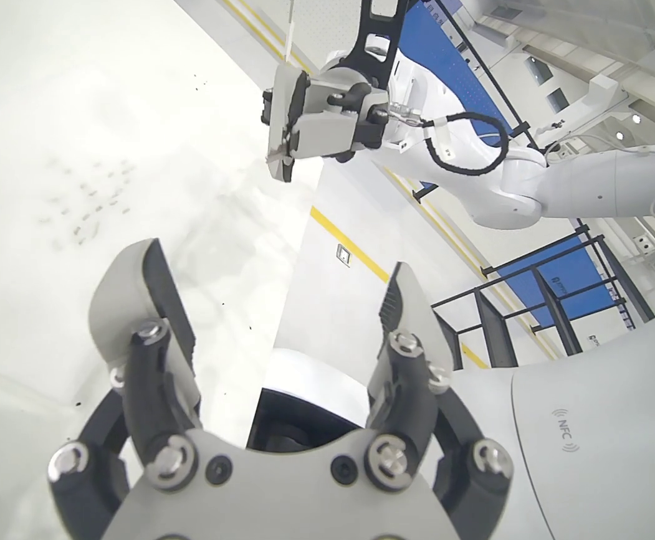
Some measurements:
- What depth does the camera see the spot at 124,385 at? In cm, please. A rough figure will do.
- 7 cm
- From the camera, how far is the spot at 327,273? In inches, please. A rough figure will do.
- 71 in
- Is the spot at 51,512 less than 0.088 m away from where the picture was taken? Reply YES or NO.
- NO
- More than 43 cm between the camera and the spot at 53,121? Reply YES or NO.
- NO
